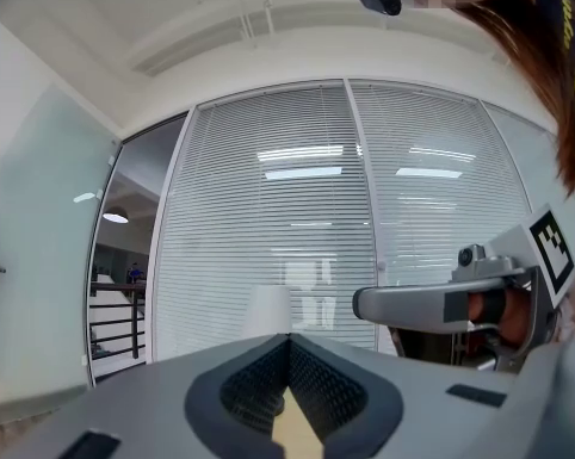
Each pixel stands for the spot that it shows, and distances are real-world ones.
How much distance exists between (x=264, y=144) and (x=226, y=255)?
62.0cm

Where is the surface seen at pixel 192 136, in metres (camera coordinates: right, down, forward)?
(-0.631, -0.638, 1.080)

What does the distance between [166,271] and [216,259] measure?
31.8 cm

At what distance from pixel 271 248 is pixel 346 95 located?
101.7 cm

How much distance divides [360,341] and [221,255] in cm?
70.9

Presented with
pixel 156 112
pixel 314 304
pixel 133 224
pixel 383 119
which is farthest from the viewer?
pixel 133 224

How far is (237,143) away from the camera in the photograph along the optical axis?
38.57 inches

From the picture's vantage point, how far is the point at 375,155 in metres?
0.812

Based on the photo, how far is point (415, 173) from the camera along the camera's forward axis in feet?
2.471

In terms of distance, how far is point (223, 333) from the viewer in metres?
0.696

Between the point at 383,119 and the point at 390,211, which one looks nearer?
the point at 390,211

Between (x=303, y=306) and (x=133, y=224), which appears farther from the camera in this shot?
(x=133, y=224)

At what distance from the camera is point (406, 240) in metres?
0.681

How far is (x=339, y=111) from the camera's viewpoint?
3.067 feet

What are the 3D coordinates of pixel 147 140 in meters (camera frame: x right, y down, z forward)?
(-1.238, -0.829, 1.306)

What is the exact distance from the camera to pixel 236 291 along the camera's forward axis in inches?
29.15

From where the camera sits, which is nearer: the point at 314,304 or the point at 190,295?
the point at 314,304

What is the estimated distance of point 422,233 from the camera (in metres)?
0.676

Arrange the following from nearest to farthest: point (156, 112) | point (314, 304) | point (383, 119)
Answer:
point (314, 304) → point (383, 119) → point (156, 112)

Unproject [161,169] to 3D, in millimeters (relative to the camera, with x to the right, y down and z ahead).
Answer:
(-1282, -638, 1611)

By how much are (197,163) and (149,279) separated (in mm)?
714

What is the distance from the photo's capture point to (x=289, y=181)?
2.785ft

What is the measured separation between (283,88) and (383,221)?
41.38 inches
